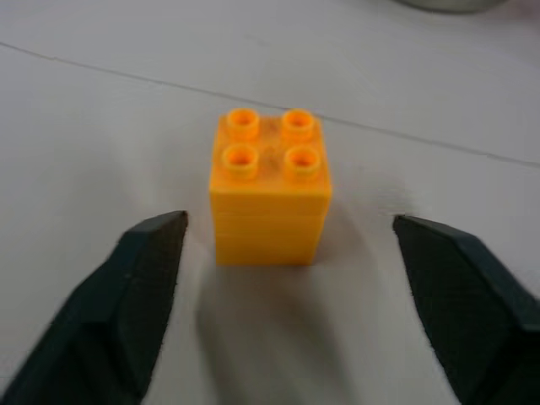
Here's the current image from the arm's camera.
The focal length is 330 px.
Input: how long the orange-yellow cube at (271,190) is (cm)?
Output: 5.0 cm
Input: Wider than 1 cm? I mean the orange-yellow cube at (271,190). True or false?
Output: True
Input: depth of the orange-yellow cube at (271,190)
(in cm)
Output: 9.0 cm
